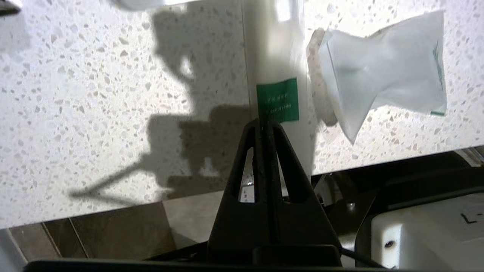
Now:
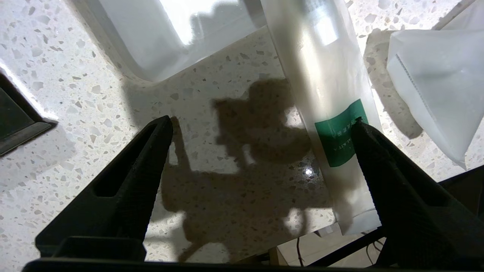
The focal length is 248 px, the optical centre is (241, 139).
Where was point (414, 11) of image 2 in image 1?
[350, 24]
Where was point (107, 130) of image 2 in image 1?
[71, 35]
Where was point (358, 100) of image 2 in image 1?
[294, 78]
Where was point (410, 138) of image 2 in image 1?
[326, 125]
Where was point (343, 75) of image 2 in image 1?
[287, 53]
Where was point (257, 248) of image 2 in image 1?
[180, 191]
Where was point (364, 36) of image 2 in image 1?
[311, 30]
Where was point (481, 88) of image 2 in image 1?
[373, 85]
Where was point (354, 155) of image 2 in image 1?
[281, 123]
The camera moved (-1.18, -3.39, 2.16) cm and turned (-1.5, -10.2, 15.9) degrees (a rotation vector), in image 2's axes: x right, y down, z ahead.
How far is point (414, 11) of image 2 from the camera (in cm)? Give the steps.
In image 1: (350, 24)
Lens distortion: small
Corrected for the turn = (350, 24) rotated by (1.5, 10.2, -15.9) degrees = (367, -29)
Parallax in x = 367 - 414 = -47 px
Pixels from centre = 367 - 241 = 126 px
Depth = (focal length × move right - pixels from centre × move ahead) / parallax = (248 × (-1.18) - 126 × 2.16) / (-47) = (-292.64 - 272.16) / (-47) = -564.8 / (-47) = 12.0 cm
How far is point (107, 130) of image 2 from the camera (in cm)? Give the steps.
In image 1: (71, 35)
Lens distortion: small
Corrected for the turn = (71, 35) rotated by (1.5, 10.2, -15.9) degrees = (108, 79)
Parallax in y = 79 - 130 = -51 px
Pixels from centre = 79 - 139 = -60 px
Depth = (focal length × move down - pixels from centre × move ahead) / parallax = (248 × (-3.39) - (-60) × 2.16) / (-51) = (-840.72 - (-129.6)) / (-51) = -711.12 / (-51) = 13.9 cm
